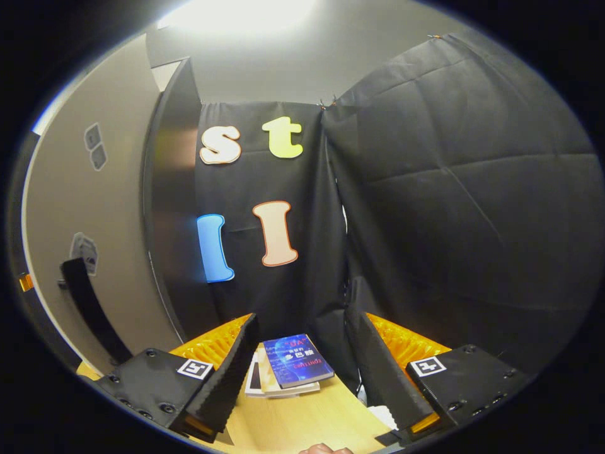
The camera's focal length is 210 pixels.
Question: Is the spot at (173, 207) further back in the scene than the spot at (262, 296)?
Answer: no

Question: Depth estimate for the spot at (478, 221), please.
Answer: 13.5 inches

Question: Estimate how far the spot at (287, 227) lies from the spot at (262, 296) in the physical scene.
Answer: 14.3 inches

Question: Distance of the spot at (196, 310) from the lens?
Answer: 15.4 inches

